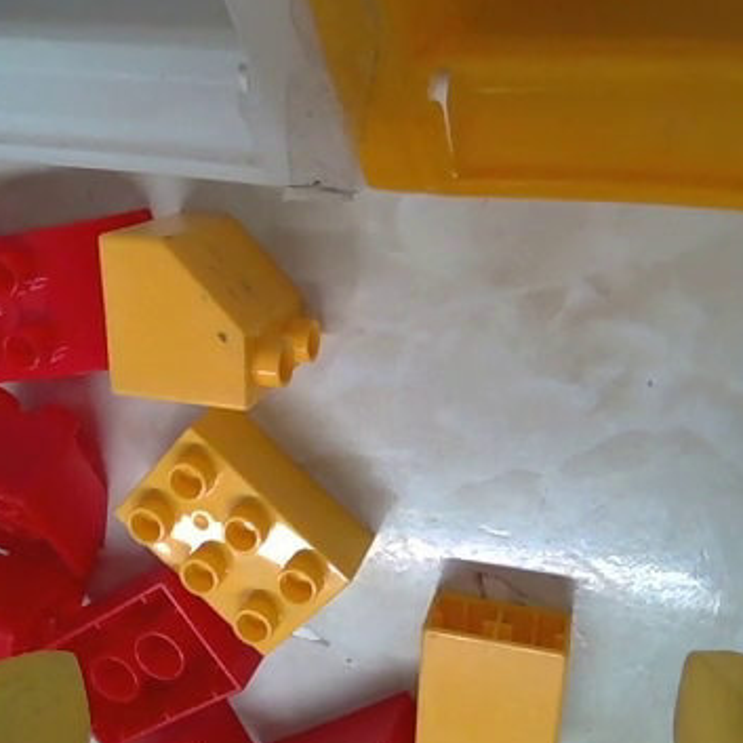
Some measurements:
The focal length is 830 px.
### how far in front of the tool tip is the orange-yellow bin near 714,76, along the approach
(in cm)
It's 4.5 cm.

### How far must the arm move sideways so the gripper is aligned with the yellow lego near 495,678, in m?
For the yellow lego near 495,678: 0.025 m right.

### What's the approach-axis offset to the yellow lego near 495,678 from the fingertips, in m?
Looks like 0.064 m.

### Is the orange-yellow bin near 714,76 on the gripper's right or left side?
I'm going with right.

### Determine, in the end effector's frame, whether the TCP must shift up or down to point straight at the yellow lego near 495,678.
Move down.

